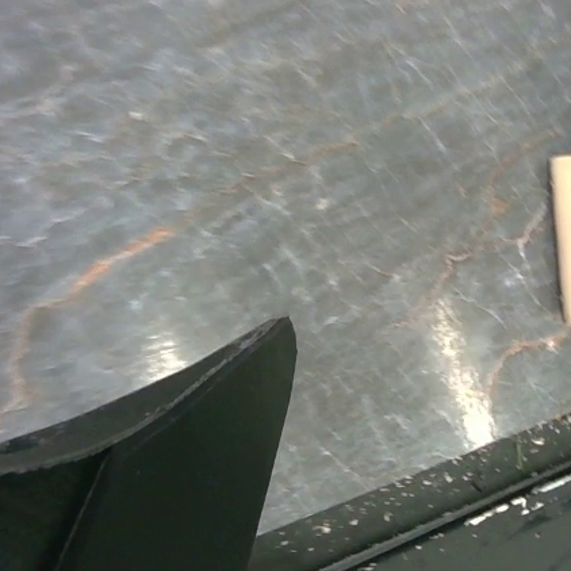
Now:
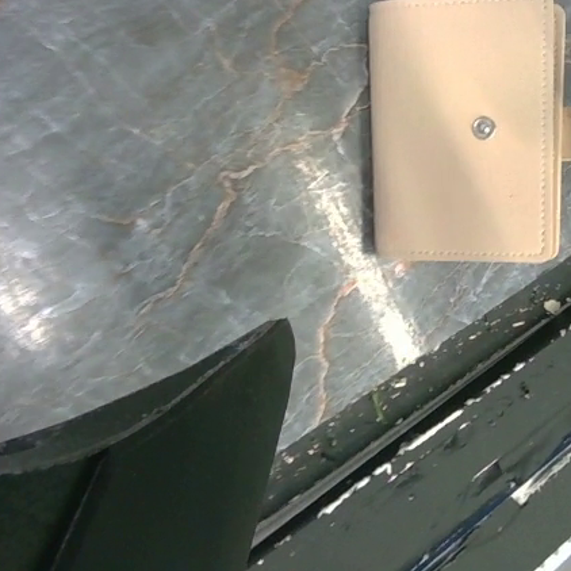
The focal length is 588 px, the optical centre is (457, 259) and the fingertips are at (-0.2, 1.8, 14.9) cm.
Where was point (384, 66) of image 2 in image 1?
[564, 193]
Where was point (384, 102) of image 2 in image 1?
[565, 214]
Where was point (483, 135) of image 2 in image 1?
out of view
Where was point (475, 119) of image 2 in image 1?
out of view
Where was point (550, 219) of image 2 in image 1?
out of view
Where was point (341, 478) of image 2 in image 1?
[484, 504]
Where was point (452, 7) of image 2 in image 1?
out of view
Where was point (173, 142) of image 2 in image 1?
[423, 232]
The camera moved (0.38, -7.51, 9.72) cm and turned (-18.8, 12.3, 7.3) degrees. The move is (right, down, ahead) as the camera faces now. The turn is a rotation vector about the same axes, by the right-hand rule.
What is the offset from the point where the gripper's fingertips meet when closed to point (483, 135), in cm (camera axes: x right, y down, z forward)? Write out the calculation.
Same point in image 1: out of view, so can't triangulate
Depth by eye: about 23.0 cm
Right of the camera = (x - centre x) * depth / focal length = (483 - 457) * 23.0 / 588 = 1.0 cm
Down from the camera = (y - centre y) * depth / focal length = (135 - 259) * 23.0 / 588 = -4.9 cm
From the fingertips = (right, down, depth) - fingertips = (1.0, -4.9, 23.0) - (-0.2, 1.8, 14.9) = (1.2, -6.7, 8.1) cm
Between the fingers? no
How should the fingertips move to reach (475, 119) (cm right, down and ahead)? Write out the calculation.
Same point in image 1: out of view, so can't triangulate
Depth by eye: about 23.0 cm
Right of the camera = (x - centre x) * depth / focal length = (475 - 457) * 23.0 / 588 = 0.7 cm
Down from the camera = (y - centre y) * depth / focal length = (119 - 259) * 23.0 / 588 = -5.5 cm
From the fingertips = (right, down, depth) - fingertips = (0.7, -5.5, 23.0) - (-0.2, 1.8, 14.9) = (0.9, -7.3, 8.1) cm
Between the fingers? no
